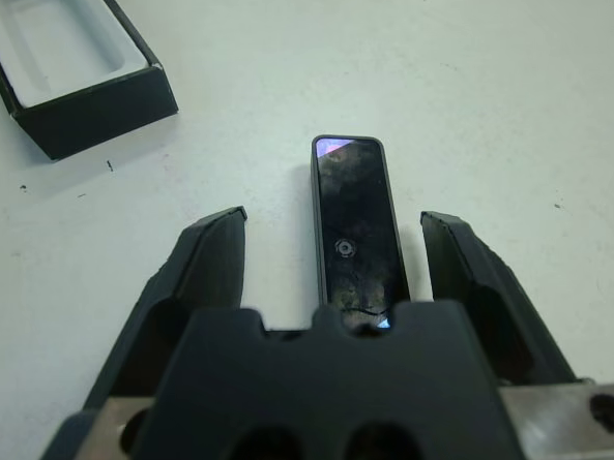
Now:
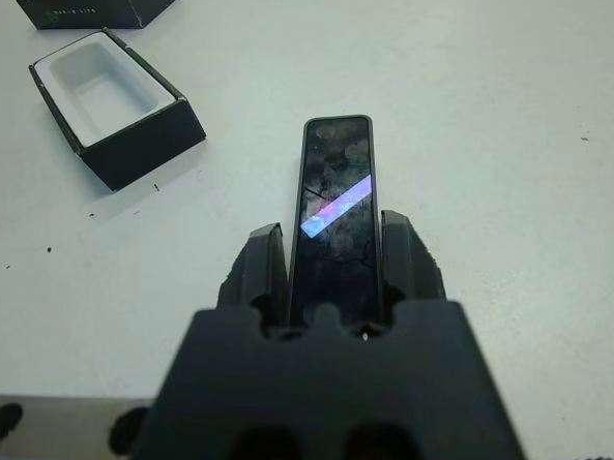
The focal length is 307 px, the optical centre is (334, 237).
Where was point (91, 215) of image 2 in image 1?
[23, 187]
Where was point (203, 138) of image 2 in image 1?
[175, 112]
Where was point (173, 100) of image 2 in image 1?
[145, 65]
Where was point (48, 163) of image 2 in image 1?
out of view
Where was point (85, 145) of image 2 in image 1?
[24, 105]
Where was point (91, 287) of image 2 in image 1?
[21, 285]
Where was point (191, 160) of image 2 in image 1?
[157, 139]
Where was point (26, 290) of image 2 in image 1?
out of view
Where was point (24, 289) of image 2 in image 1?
out of view
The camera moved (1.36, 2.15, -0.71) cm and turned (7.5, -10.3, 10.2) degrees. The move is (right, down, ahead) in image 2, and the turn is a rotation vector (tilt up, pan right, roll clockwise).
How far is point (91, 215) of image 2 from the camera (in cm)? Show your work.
Match in image 1: (23, 187)
Lens distortion: too large to triangulate
Depth: about 11.4 cm
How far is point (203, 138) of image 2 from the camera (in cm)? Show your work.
Match in image 1: (175, 112)
Lens distortion: small
Without the rotation = (175, 112) rotated by (-7.5, 10.3, -10.2) degrees = (230, 186)
Shift in y = 186 - 138 = 48 px
Pixels from centre = 186 - 237 = -51 px
Depth = (focal length * move down - pixels from centre * move ahead) / shift = (307 * 2.15 - (-51) * (-0.71)) / 48 = (660.05 - 36.21) / 48 = 623.84 / 48 = 13.0 cm
